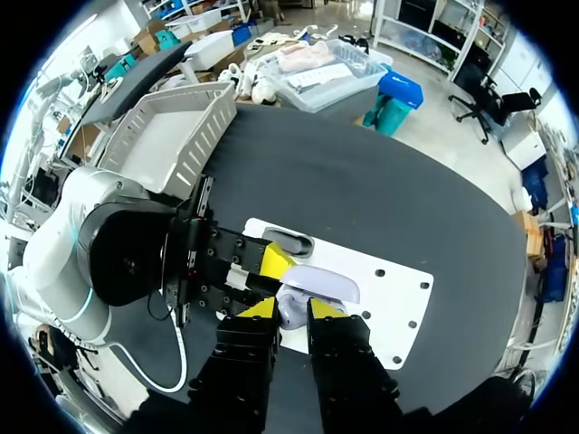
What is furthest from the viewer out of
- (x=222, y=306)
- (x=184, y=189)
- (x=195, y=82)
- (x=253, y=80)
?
(x=195, y=82)

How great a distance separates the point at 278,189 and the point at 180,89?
0.346 metres

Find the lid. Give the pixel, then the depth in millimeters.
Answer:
(323, 283), 100 millimeters

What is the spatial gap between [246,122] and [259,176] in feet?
0.448

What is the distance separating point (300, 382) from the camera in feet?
0.716

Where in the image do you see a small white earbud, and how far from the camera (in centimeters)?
[291,312], 10.2 centimeters

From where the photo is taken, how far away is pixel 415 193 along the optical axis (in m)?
0.270

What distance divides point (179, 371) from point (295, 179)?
0.408 metres

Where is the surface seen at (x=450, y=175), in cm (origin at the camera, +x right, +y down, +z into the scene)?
(30.7, -10.1, 27.2)

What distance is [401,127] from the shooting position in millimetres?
1190

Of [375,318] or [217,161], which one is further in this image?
[217,161]

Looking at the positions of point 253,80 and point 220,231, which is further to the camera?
point 253,80

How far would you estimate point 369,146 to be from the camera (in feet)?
0.970

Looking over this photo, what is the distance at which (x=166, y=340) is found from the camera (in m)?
0.246

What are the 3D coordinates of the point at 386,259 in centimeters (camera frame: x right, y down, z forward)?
(13.5, 4.8, 25.1)

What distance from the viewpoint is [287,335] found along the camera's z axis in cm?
23.1

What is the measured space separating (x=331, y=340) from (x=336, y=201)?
0.748 ft

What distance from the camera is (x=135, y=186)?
0.496 ft

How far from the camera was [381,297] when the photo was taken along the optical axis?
232 millimetres
